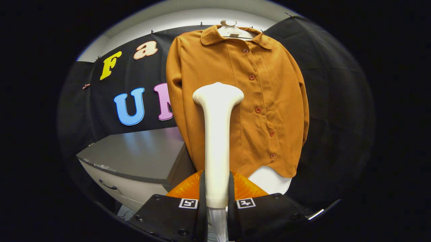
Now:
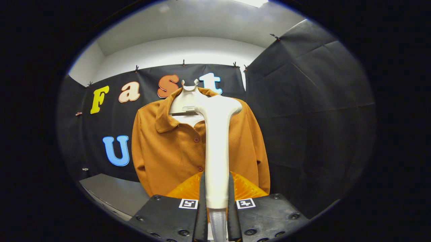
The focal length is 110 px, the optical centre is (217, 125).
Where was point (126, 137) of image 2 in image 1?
[142, 89]
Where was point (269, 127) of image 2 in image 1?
hidden
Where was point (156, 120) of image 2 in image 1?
[201, 37]
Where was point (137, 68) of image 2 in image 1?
[152, 31]
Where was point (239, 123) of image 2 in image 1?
[279, 51]
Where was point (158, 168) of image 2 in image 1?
[201, 79]
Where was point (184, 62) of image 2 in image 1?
[201, 23]
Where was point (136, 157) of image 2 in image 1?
[172, 71]
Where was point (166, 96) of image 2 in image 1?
hidden
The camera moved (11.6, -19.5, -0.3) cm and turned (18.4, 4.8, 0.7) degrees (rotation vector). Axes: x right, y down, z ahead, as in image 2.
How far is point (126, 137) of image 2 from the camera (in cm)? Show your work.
Match in image 1: (142, 89)
Lens distortion: too large to triangulate
Estimated depth ~ 67.6 cm
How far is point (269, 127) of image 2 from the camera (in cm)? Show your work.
Match in image 1: hidden, so can't triangulate
Estimated depth ~ 79.4 cm
